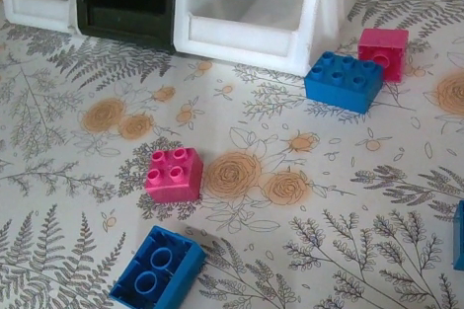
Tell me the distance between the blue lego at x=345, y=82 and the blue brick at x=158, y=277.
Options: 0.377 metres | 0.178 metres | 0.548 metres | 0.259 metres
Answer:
0.178 metres
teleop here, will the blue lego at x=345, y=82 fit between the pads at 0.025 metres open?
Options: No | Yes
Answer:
No
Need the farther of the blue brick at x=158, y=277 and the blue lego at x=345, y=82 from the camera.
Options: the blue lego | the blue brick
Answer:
the blue lego
